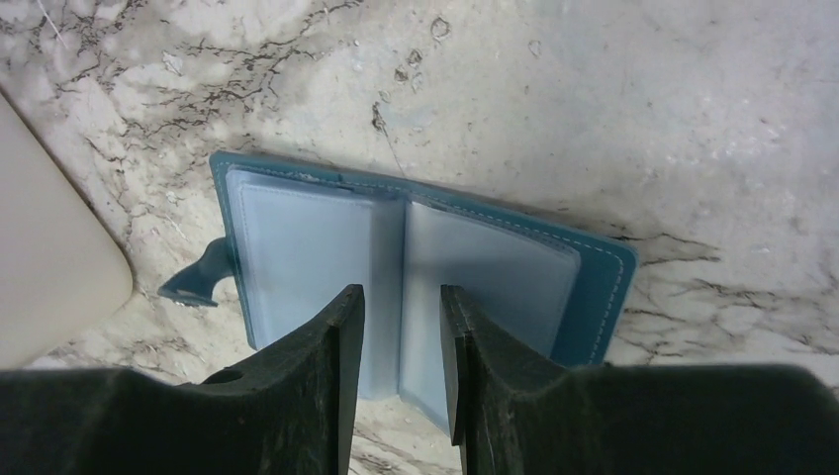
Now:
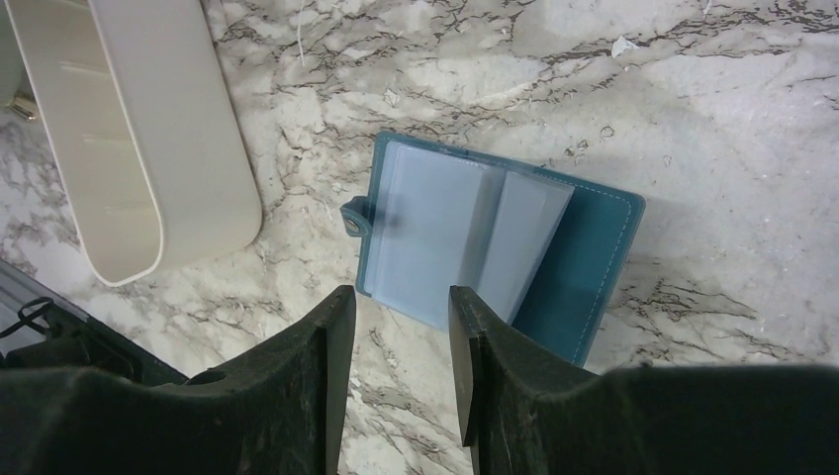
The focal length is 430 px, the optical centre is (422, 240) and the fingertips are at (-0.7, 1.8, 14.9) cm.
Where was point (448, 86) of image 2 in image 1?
[225, 24]
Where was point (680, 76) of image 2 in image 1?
out of view
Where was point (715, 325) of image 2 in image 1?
[665, 278]
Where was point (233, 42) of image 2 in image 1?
out of view
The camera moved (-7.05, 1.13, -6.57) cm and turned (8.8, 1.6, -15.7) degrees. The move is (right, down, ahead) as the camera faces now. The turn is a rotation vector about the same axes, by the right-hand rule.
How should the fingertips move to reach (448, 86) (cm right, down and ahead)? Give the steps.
Match in image 1: (225, 24)
Lens distortion: small
Corrected for the turn = (225, 24) rotated by (-8.8, -1.6, 15.7) degrees = (278, 56)
Shift in x = 278 - 448 = -170 px
Pixels from centre = 278 - 422 = -144 px
Depth = (focal length * move right - pixels from centre * move ahead) / shift = (430 * (-7.05) - (-144) * (-6.57)) / (-170) = (-3031.5 - 946.08) / (-170) = -3977.58 / (-170) = 23.4 cm
Right of the camera = (x - centre x) * depth / focal length = (448 - 422) * 23.4 / 430 = 1.4 cm
Down from the camera = (y - centre y) * depth / focal length = (86 - 240) * 23.4 / 430 = -8.4 cm
From the fingertips = (right, down, depth) - fingertips = (1.4, -8.4, 23.4) - (-0.7, 1.8, 14.9) = (2.1, -10.2, 8.5) cm
Would the fingertips close on that exact spot? no
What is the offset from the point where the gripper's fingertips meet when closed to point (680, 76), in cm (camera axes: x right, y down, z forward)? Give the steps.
Match in image 1: out of view, so can't triangulate
Depth by eye ~ 18.1 cm
Right of the camera ~ 11.0 cm
Down from the camera ~ -7.0 cm
From the fingertips = (right, down, depth) - fingertips = (11.0, -7.0, 18.1) - (-0.7, 1.8, 14.9) = (11.7, -8.8, 3.2) cm
Would the fingertips close on that exact spot? no
